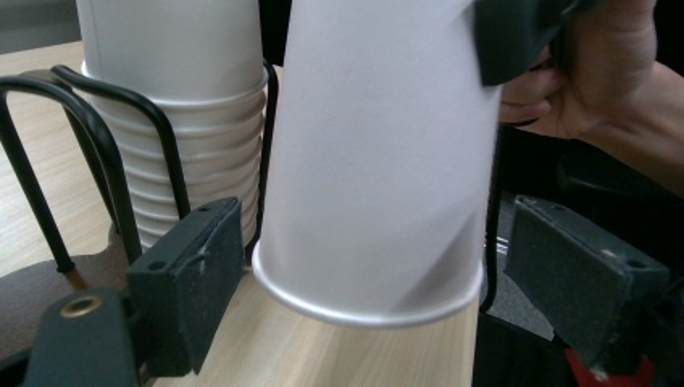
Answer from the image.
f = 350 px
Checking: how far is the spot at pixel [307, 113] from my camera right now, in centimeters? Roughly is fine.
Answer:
9 cm
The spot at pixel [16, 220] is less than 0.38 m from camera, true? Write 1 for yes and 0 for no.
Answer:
1
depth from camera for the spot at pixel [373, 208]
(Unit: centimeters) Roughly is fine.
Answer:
9 cm
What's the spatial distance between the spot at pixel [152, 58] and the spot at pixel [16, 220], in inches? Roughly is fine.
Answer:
8 in
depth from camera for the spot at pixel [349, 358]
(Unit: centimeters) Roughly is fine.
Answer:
21 cm
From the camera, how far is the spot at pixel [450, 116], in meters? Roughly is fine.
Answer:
0.09 m
